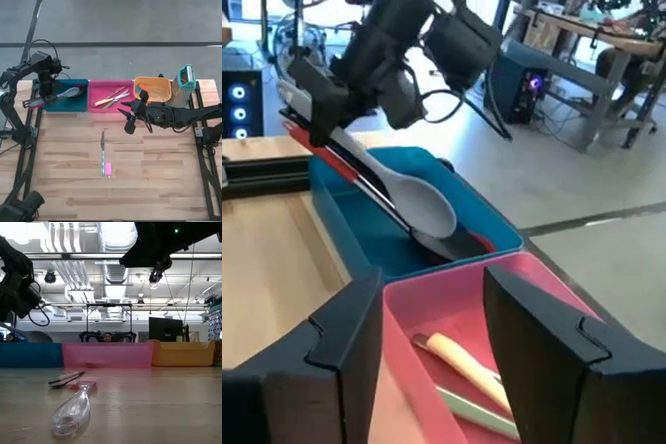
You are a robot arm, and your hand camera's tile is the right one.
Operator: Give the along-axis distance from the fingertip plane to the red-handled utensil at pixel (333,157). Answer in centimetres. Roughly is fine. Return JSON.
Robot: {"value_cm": 42}
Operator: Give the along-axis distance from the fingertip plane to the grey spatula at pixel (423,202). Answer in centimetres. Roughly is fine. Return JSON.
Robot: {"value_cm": 39}
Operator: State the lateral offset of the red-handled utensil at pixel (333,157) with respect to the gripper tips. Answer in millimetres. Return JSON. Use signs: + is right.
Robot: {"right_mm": -101}
